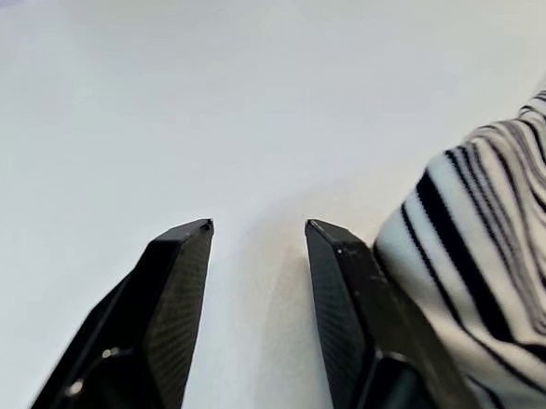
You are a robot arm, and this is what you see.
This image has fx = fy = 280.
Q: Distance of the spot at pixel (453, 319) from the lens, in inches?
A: 2.7 in
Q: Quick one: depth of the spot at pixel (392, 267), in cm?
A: 8.3 cm
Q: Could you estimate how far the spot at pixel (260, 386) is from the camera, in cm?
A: 8.2 cm
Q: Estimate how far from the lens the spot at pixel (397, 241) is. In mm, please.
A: 85 mm
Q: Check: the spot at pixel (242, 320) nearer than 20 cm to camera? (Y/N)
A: Y
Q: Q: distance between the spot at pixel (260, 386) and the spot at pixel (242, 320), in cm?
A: 2.0 cm
